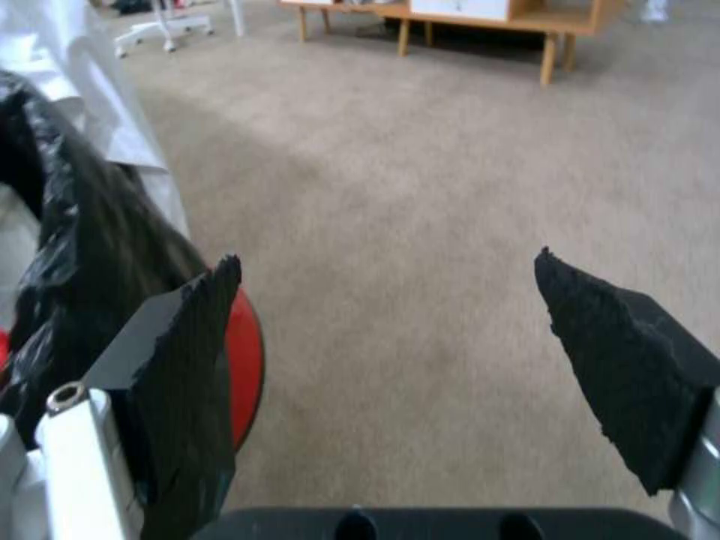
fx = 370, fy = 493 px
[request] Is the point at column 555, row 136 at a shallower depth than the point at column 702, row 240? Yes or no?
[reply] No.
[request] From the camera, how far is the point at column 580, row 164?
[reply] ~94.2 centimetres.
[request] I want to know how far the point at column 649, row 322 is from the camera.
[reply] ~8.2 centimetres.
